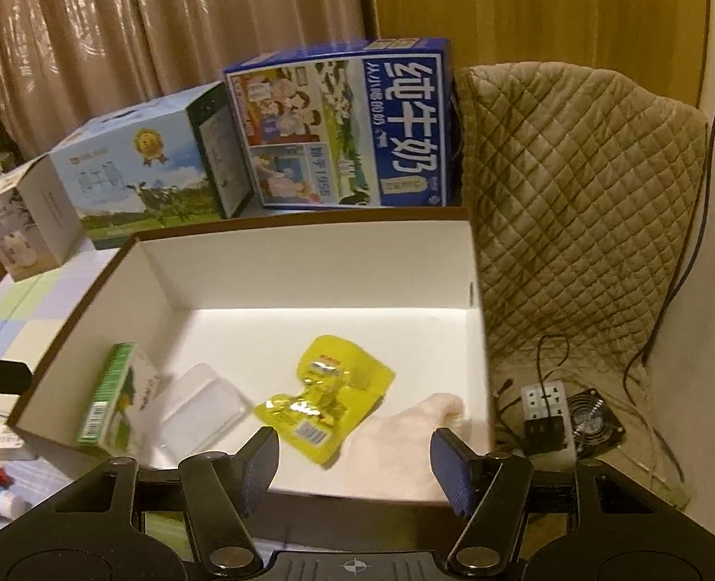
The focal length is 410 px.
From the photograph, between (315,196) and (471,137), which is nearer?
(471,137)

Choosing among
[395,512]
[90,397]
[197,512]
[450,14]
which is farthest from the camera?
[450,14]

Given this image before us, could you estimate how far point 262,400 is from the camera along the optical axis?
1.198 feet

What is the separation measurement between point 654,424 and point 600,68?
609mm

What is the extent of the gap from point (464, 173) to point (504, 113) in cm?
10.1

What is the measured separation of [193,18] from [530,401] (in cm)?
151.3

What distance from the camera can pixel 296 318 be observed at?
1.433 ft

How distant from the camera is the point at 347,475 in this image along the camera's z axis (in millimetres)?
294

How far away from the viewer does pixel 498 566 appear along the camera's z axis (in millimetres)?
51

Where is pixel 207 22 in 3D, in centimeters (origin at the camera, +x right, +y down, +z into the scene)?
(-49.7, -92.8, 115.7)

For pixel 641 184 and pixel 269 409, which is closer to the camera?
pixel 269 409

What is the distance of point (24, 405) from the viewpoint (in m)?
0.247

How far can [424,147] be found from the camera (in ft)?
1.603

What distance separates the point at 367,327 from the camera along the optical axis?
41.5cm

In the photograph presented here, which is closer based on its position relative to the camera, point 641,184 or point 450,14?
point 450,14

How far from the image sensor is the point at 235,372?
0.393 m

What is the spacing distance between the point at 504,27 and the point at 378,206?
0.314m

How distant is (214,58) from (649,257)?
141.0cm

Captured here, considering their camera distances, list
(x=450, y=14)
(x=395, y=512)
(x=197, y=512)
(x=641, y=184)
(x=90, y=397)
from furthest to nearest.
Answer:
(x=641, y=184)
(x=450, y=14)
(x=90, y=397)
(x=395, y=512)
(x=197, y=512)

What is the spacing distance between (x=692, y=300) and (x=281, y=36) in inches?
53.22

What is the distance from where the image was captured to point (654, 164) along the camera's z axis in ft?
1.596

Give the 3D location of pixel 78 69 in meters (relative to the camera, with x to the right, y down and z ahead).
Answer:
(-1.099, -0.928, 1.242)

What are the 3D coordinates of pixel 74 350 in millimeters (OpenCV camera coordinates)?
(-253, 47, 312)
